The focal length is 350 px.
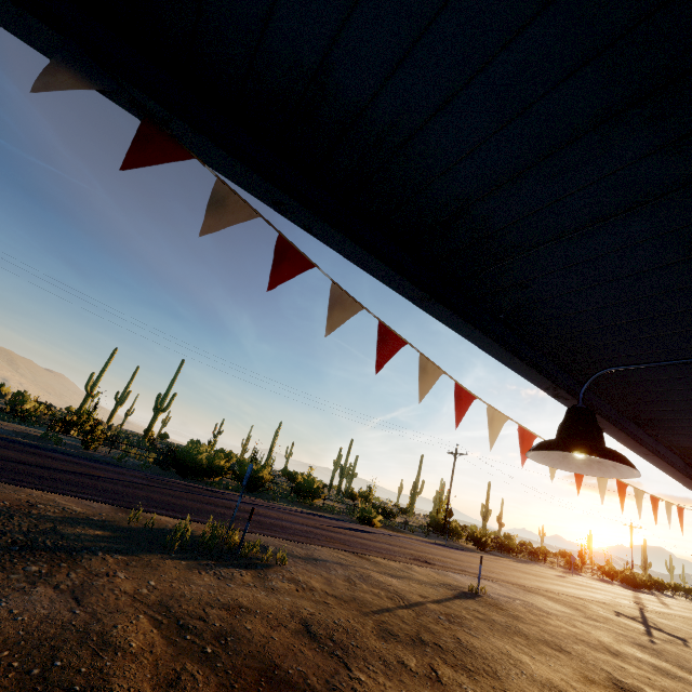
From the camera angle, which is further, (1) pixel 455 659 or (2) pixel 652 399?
(1) pixel 455 659

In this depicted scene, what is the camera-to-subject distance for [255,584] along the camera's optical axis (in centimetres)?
627

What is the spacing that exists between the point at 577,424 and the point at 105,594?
565 cm

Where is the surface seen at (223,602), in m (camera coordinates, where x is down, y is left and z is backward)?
(3.80, 1.82, -5.12)

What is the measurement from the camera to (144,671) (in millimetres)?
3277

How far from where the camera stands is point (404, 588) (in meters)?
9.02

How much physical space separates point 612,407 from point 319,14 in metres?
5.65

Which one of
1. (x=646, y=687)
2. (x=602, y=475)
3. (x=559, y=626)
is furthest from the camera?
(x=559, y=626)

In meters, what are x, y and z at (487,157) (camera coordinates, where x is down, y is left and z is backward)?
(-1.19, -0.89, -2.18)

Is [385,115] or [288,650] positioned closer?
[385,115]

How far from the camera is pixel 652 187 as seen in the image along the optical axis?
2.06 metres

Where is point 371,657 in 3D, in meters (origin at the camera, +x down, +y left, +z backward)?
(4.45, -0.36, -4.93)

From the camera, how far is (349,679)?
4.20 m

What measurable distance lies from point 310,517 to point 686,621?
2652 centimetres

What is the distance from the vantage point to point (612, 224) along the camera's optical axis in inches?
92.6

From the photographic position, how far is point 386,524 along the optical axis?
25609mm

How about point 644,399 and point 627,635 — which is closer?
point 644,399

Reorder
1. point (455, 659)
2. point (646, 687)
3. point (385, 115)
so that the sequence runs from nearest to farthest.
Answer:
point (385, 115)
point (455, 659)
point (646, 687)

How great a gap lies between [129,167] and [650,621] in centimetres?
2695

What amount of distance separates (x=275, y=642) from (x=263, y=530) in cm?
642

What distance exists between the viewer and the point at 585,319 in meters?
3.34

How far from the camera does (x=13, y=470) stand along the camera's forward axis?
338 inches

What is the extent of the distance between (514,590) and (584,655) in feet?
21.3
